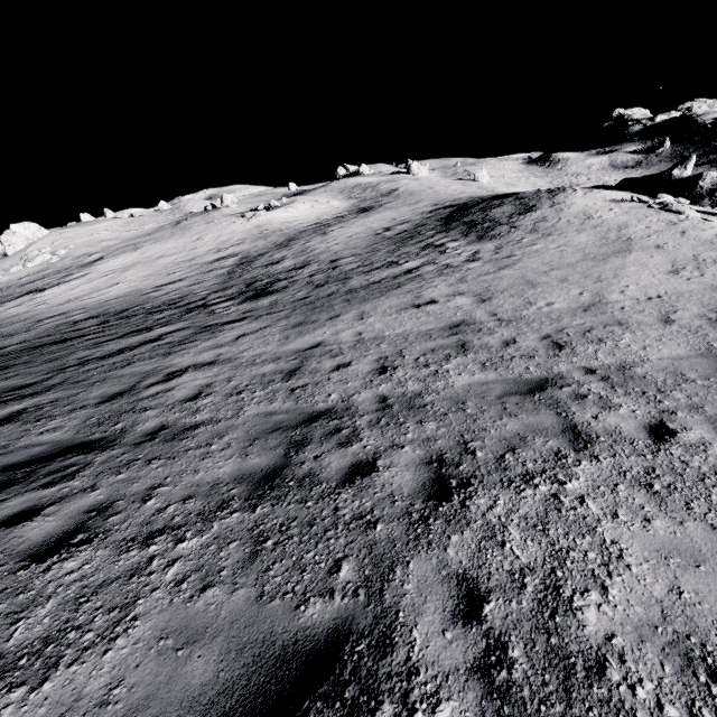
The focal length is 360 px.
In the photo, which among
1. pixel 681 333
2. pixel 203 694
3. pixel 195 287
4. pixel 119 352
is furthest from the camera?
pixel 195 287

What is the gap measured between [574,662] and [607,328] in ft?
27.9

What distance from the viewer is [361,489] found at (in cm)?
421

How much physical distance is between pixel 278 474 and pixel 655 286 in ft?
42.2

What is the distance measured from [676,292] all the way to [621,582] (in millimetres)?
11449

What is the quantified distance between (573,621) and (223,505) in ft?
11.5

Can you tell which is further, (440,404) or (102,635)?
(440,404)

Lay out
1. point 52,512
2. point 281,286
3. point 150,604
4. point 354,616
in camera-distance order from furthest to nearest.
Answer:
point 281,286, point 52,512, point 150,604, point 354,616

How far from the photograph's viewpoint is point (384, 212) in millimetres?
36188

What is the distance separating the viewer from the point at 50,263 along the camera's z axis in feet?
119

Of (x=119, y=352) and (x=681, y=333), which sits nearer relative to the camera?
(x=681, y=333)

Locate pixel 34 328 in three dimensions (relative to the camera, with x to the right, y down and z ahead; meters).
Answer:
(-17.25, -1.58, 19.06)

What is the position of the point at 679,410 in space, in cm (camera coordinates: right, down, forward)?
(484, 79, 540)

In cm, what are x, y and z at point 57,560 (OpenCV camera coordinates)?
(-297, 200, 354)

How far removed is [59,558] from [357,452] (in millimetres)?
3371

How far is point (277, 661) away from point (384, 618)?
2.60 ft

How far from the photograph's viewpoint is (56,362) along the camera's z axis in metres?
11.6

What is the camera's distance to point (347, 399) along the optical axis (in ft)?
22.8

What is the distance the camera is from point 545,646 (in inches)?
95.4

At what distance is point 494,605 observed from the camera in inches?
106

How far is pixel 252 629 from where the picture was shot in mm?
2703

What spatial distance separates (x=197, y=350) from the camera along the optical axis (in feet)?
36.2

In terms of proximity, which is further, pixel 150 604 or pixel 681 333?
pixel 681 333
